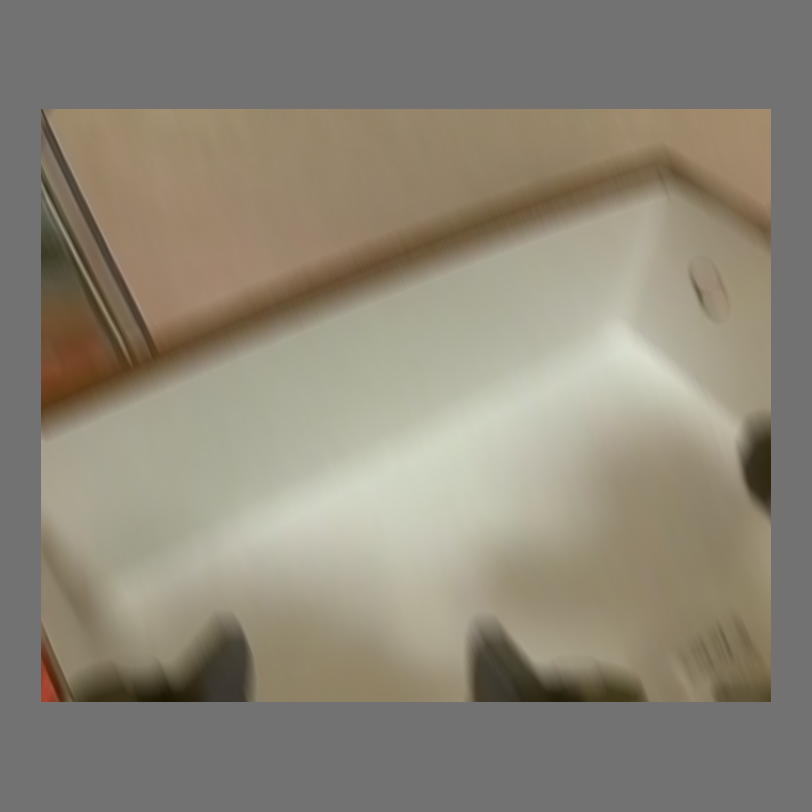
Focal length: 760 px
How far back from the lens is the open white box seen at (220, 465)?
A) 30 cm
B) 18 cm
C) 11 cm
A
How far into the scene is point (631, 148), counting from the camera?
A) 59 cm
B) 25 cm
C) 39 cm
C
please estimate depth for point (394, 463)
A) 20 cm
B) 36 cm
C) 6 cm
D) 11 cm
B
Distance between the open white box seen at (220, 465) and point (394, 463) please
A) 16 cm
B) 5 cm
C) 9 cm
C
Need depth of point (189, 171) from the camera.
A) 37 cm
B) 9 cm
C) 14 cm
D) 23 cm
A
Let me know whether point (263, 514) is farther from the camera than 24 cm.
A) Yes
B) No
A
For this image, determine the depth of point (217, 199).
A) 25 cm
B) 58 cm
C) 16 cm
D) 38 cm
D
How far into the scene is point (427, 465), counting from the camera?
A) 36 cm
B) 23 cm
A
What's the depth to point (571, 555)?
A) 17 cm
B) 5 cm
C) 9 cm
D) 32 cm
D
